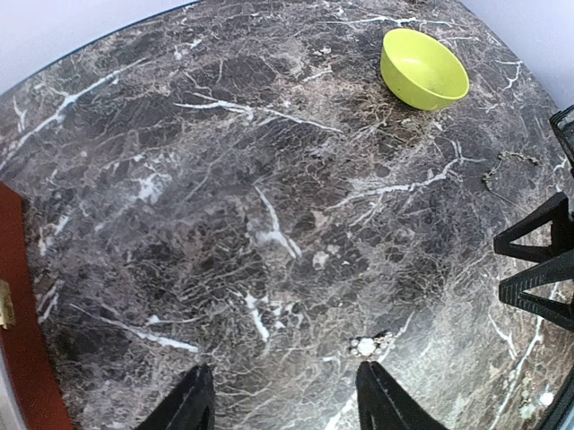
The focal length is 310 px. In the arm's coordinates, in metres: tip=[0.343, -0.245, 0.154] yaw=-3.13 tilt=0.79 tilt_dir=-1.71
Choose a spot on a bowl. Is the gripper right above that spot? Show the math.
Bowl: at (423, 73)
Where the gripper would land: (258, 350)
Gap right in the image ≈ 0.201 m
Gap up in the image ≈ 0.303 m
Image right, in the arm's axes = (cos(yaw), sin(yaw)) = (cos(-3.13), sin(-3.13)) = (-1.000, -0.012)
Image up, in the arm's axes = (-sin(yaw), cos(yaw)) = (0.012, -1.000)
Move = gap right × image right + gap up × image up = 0.201 × (-1.000, -0.012) + 0.303 × (0.012, -1.000) = (-0.197, -0.305) m
Goal = tip + move = (0.343, -0.245) + (-0.197, -0.305) = (0.146, -0.550) m
Distance to move = √((-0.197)² + (-0.305)²) = 0.363 m
Lined up (within 0.02 m)? 0.363 ≥ 0.02, so no
